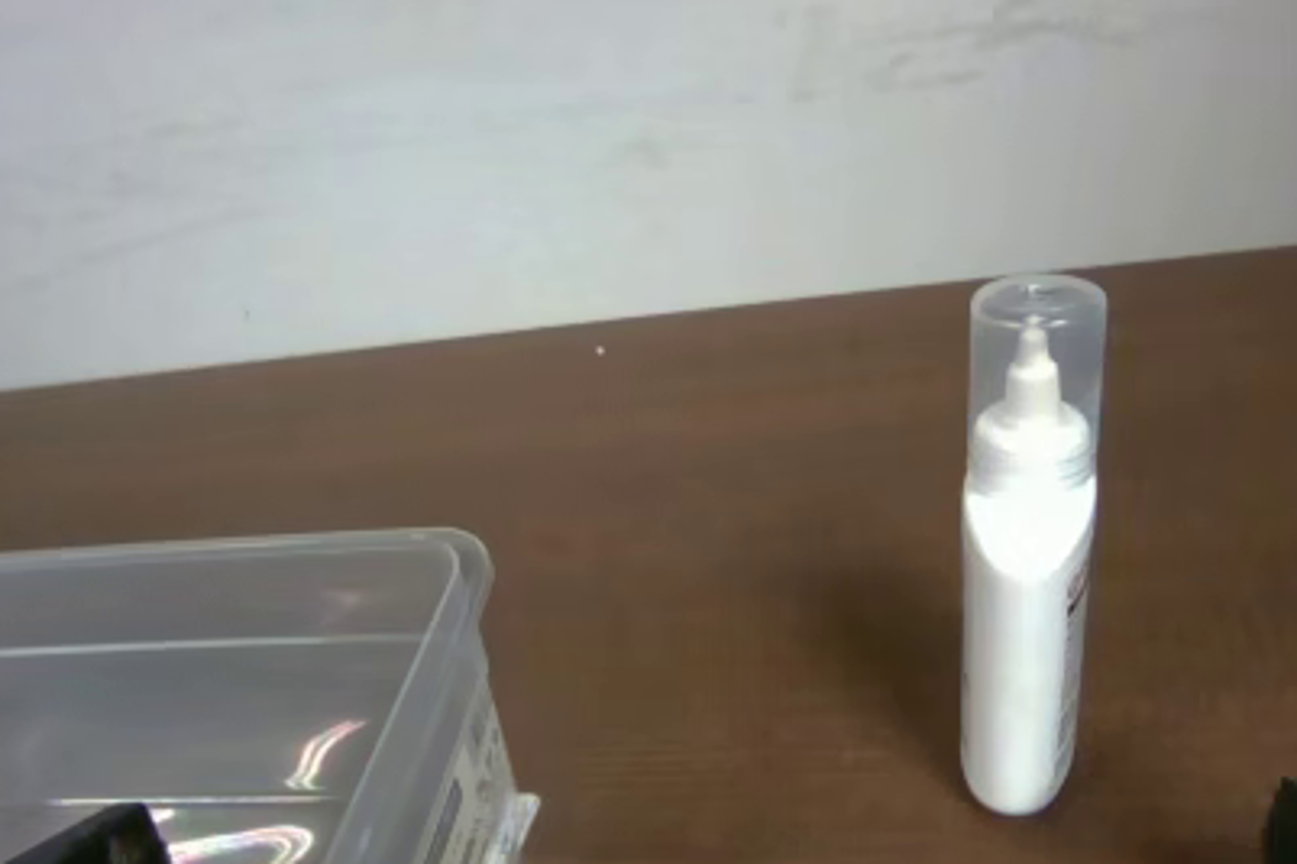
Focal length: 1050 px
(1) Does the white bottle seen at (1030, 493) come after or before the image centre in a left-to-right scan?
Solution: After.
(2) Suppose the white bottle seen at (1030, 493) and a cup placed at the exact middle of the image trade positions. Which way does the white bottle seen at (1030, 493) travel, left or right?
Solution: Left.
